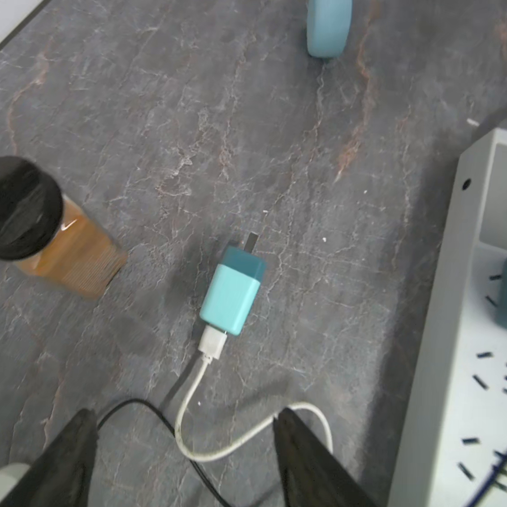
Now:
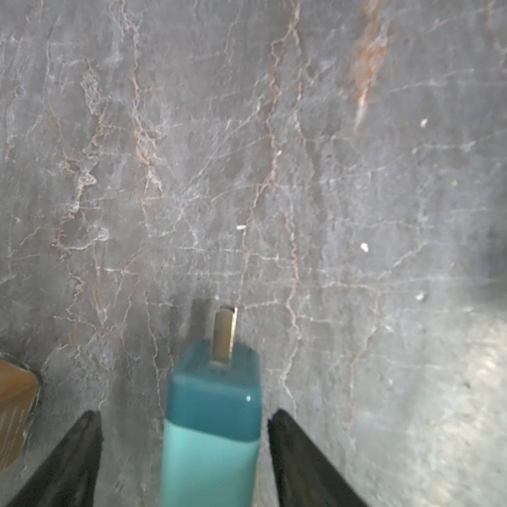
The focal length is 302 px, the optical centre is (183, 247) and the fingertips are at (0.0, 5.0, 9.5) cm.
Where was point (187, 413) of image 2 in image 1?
[230, 262]
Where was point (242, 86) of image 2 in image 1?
[284, 145]
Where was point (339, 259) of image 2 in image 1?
[310, 241]
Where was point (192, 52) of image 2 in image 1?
[263, 120]
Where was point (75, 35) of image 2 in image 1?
[202, 88]
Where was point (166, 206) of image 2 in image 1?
[227, 189]
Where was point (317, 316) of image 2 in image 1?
[293, 265]
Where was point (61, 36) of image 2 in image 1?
[193, 86]
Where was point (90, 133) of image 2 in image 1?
[196, 139]
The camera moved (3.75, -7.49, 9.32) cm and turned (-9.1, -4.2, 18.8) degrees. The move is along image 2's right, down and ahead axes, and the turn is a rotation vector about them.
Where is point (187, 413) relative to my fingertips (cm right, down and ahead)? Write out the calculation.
Same point in image 1: (230, 262)
Lens distortion: small
Corrected for the turn = (230, 262) rotated by (9.1, 4.2, -18.8) degrees = (248, 195)
Shift in y = 195 - 413 = -218 px
Pixels from centre = 195 - 247 = -52 px
Depth = (focal length * move down - pixels from centre * move ahead) / shift = (302 * (-7.49) - (-52) * 9.32) / (-218) = (-2261.98 - (-484.64)) / (-218) = -1777.34 / (-218) = 8.2 cm
Right of the camera ~ 0.1 cm
Down from the camera ~ 4.2 cm
Offset = (right, down, depth) - fingertips = (0.1, 4.2, 8.2) - (0.0, 5.0, 9.5) = (0.1, -0.8, -1.3) cm
Is that point where the fingertips would close? maybe
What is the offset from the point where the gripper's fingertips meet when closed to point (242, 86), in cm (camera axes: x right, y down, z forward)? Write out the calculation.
Same point in image 1: (284, 145)
Lens distortion: small
Corrected for the turn = (284, 145) rotated by (9.1, 4.2, -18.8) degrees = (267, 51)
Shift in y = 51 - 86 = -35 px
Pixels from centre = 51 - 247 = -196 px
Depth = (focal length * move down - pixels from centre * move ahead) / shift = (302 * (-7.49) - (-196) * 9.32) / (-35) = (-2261.98 - (-1826.72)) / (-35) = -435.26 / (-35) = 12.4 cm
Right of the camera ~ 2.4 cm
Down from the camera ~ -6.3 cm
Offset = (right, down, depth) - fingertips = (2.4, -6.3, 12.4) - (0.0, 5.0, 9.5) = (2.4, -11.3, 2.9) cm
Is that point where the fingertips would close? no
